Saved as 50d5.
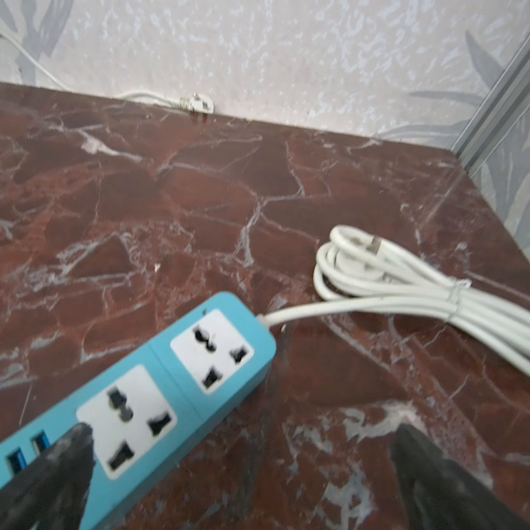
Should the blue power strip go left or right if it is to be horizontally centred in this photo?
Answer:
right
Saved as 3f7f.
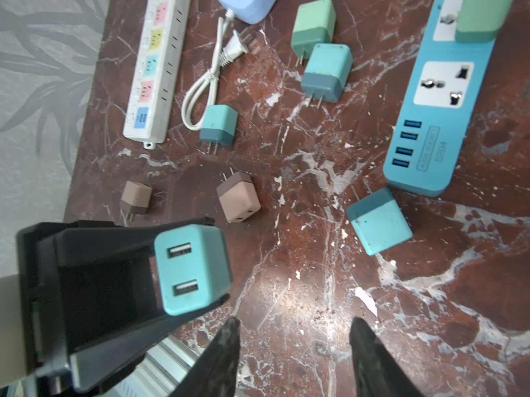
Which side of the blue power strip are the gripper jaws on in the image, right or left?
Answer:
left
